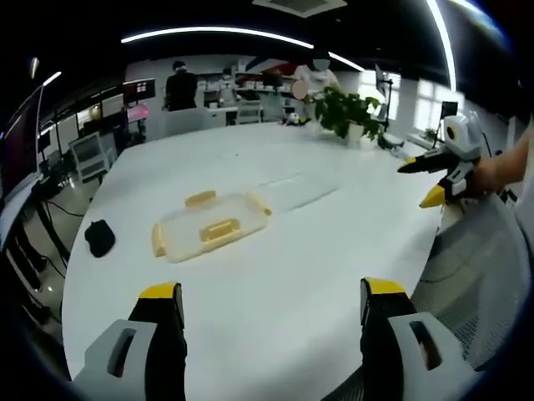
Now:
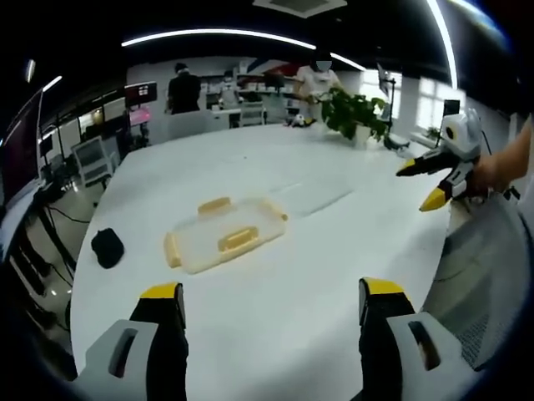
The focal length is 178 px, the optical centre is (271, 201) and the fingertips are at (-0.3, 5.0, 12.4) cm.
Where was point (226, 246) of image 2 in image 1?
[207, 236]
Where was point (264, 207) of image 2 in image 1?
[250, 201]
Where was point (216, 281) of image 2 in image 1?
[197, 270]
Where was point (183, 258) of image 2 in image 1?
[168, 248]
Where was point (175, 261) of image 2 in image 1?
[160, 250]
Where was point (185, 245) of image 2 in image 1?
[170, 236]
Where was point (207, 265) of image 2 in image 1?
[189, 254]
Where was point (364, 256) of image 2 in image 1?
[352, 252]
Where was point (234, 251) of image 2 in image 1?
[215, 241]
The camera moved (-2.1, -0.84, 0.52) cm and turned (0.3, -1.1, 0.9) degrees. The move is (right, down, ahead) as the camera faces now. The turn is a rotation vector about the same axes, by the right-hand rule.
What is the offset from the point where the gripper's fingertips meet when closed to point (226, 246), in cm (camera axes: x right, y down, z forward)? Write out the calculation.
Same point in image 1: (207, 236)
Lens distortion: too large to triangulate
Depth by eye ≈ 22.0 cm
Right of the camera ≈ -5.8 cm
Down from the camera ≈ 5.8 cm
From the fingertips = (right, down, depth) − fingertips = (-5.8, 5.8, 22.0) − (-0.3, 5.0, 12.4) = (-5.5, 0.8, 9.6) cm
Between the fingers? no
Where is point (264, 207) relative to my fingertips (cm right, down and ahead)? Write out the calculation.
Same point in image 1: (250, 201)
Lens distortion: small
With the camera's turn undone = (250, 201) rotated by (-0.3, 1.1, -0.9) degrees = (253, 202)
Disparity in x = 253 − 264 = -11 px
Pixels from centre = 253 − 271 = -18 px
Depth = (focal length × move right − pixels from centre × move ahead) ÷ disparity = (178 × (-2.1) − (-18) × 0.52) ÷ (-11) = (-373.8 − (-9.36)) ÷ (-11) = -364.44 ÷ (-11) = 33.1 cm
Right of the camera = (x − centre x) × depth ÷ focal length = (264 − 271) × 33.1 ÷ 178 = -1.3 cm
Down from the camera = (y − centre y) × depth ÷ focal length = (207 − 201) × 33.1 ÷ 178 = 1.1 cm
From the fingertips = (right, down, depth) − fingertips = (-1.3, 1.1, 33.1) − (-0.3, 5.0, 12.4) = (-1.0, -3.9, 20.7) cm
Between the fingers? no
